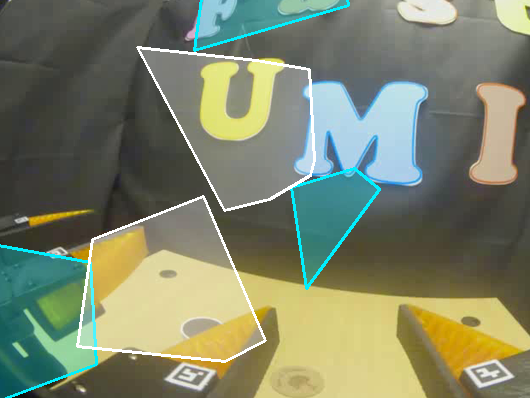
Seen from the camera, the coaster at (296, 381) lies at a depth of 380 millimeters.
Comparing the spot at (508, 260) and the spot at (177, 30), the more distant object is the spot at (177, 30).
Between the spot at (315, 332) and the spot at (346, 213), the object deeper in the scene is the spot at (346, 213).
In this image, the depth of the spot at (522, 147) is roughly 447 millimeters.
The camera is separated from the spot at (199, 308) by 637 millimeters.
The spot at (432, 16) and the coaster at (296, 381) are 1042 millimeters apart.
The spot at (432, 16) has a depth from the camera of 501 millimeters.
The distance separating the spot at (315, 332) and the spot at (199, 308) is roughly 293 millimeters.
